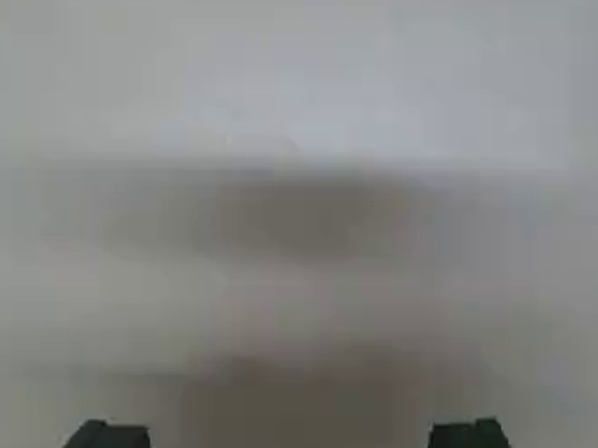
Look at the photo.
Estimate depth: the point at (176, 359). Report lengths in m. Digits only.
0.251

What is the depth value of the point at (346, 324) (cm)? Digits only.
24.7

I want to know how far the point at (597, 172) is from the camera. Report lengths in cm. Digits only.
23.8

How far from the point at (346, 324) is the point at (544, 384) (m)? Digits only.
0.073

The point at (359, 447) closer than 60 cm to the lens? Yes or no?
Yes

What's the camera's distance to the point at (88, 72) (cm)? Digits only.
24.4

